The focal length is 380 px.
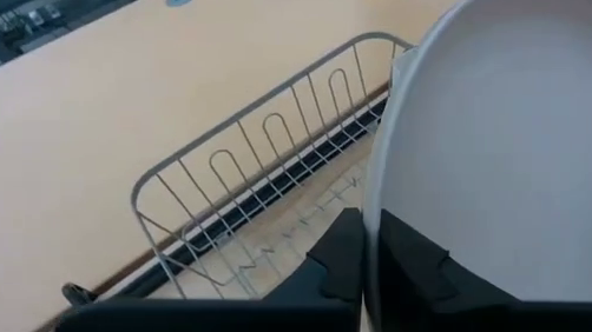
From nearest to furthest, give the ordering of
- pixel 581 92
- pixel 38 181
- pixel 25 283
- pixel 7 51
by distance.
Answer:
1. pixel 581 92
2. pixel 25 283
3. pixel 38 181
4. pixel 7 51

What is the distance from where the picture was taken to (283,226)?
1.688 feet

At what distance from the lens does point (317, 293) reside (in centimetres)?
6.1

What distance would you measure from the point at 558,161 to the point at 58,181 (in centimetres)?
72.6

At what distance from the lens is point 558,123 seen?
142mm

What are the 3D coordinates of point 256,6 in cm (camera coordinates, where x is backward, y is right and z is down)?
(-90.6, -9.1, -37.7)

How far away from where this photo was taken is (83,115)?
0.772m

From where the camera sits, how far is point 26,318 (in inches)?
20.45

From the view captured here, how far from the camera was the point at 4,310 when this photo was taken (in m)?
0.535

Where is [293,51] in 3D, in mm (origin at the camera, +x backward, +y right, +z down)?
(-767, -4, -231)

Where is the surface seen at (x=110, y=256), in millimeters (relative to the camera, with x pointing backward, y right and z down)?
(-553, -257, 125)

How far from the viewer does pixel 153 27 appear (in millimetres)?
937

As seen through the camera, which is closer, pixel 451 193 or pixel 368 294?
pixel 368 294

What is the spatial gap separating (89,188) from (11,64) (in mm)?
541

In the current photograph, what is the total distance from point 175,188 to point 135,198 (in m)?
0.180

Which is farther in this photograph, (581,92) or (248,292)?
(248,292)

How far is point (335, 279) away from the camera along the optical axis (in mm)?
65

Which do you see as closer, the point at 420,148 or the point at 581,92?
the point at 420,148

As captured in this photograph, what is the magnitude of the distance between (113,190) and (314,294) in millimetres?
639

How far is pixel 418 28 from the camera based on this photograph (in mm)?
732

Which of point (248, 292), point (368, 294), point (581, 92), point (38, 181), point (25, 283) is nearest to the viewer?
point (368, 294)

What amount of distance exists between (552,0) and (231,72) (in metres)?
0.681

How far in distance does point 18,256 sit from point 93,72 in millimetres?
436
